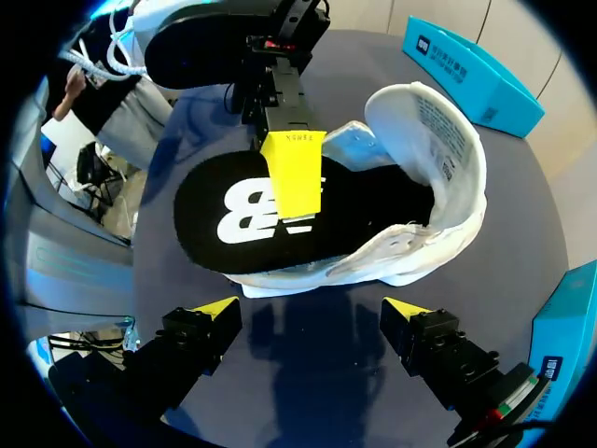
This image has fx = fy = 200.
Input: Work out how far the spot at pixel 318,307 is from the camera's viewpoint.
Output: approximately 18.5 centimetres
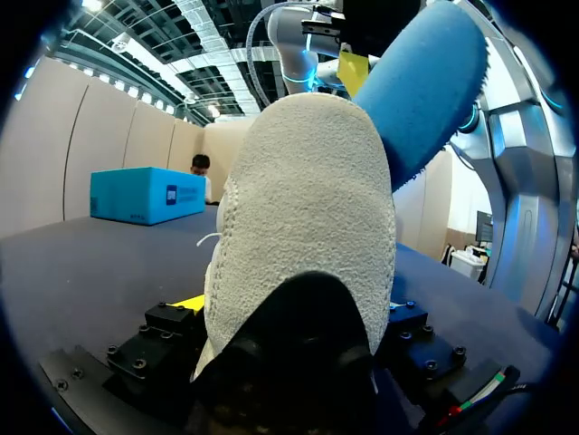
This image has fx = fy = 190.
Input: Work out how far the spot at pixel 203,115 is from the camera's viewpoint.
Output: approximately 490.3 centimetres
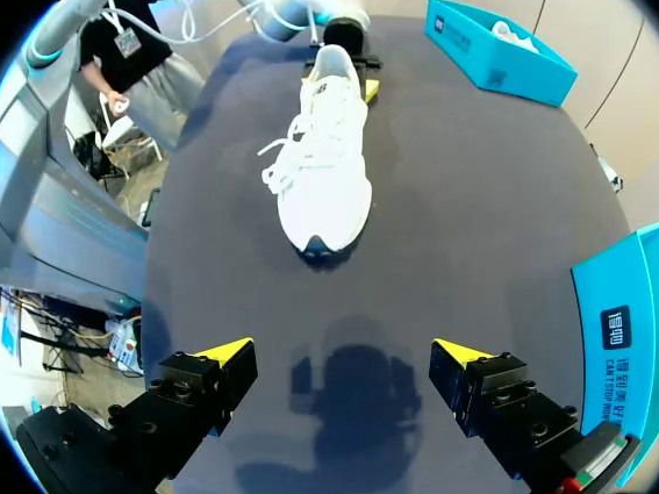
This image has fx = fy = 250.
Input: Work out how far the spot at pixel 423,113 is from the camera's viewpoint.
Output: approximately 34.9 centimetres
